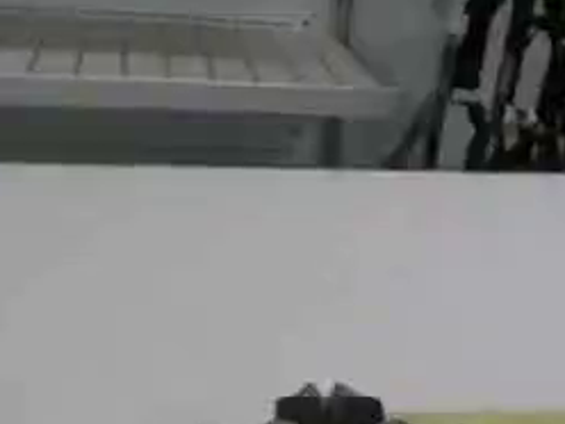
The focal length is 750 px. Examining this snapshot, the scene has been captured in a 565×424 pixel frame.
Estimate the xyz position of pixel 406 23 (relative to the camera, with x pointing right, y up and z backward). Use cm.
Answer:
(16.5, 25.0, -100.5)

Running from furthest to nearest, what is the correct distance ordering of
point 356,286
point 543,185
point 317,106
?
point 317,106 → point 543,185 → point 356,286

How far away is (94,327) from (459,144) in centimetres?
108.9

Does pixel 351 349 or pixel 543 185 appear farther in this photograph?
pixel 543 185

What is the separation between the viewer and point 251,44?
1.182 metres

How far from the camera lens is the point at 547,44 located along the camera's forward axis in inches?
43.70

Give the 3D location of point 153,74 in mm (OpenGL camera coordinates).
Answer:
(-167, 179, -983)

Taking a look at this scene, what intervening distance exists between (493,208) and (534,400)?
0.212m

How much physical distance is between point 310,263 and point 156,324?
105mm

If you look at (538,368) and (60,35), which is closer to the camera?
(538,368)

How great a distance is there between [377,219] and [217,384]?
0.660 ft

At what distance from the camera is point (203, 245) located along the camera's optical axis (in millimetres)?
431

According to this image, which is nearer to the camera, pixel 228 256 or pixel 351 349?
pixel 351 349

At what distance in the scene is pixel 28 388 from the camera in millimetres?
303

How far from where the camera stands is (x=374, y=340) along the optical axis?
1.181ft

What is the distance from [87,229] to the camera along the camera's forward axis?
17.11 inches

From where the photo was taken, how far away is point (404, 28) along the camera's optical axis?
1.013m

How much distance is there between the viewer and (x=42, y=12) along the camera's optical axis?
1.211 metres

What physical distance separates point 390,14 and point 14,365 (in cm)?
86.1

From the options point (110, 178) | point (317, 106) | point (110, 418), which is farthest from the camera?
point (317, 106)

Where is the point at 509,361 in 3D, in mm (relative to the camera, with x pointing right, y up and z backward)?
(107, -71, -355)

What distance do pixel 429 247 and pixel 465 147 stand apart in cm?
92.3

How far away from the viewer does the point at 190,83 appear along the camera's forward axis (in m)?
0.952
